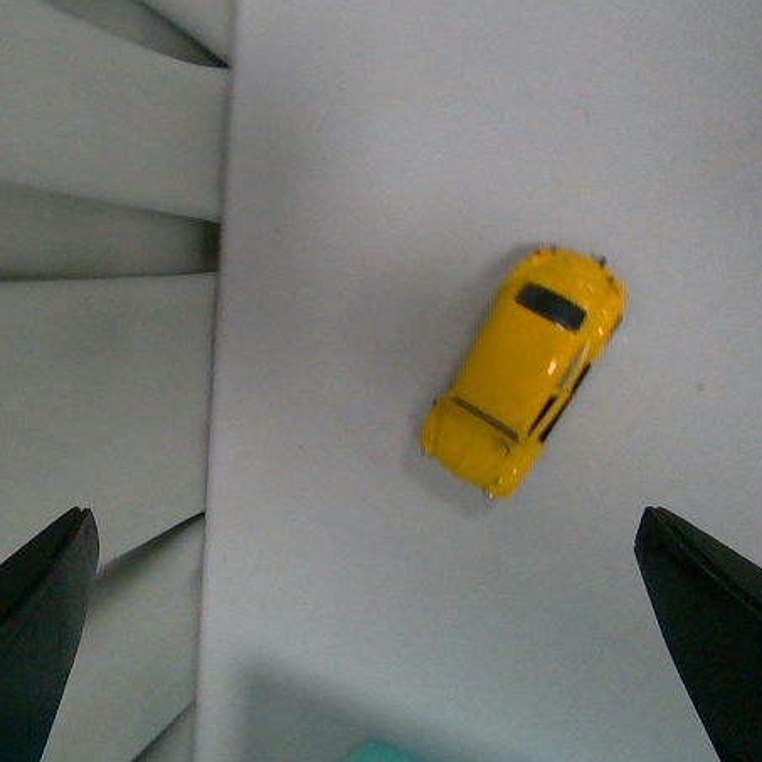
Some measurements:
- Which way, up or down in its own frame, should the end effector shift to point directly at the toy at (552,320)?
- down
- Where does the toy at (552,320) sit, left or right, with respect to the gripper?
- right
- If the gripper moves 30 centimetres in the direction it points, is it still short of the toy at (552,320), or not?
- nope
